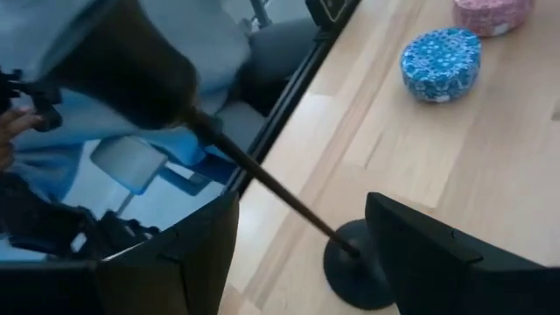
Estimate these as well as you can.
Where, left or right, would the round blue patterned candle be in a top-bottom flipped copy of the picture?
right
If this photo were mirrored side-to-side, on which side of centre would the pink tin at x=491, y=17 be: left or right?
left
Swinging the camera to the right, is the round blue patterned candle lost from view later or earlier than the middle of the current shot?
later
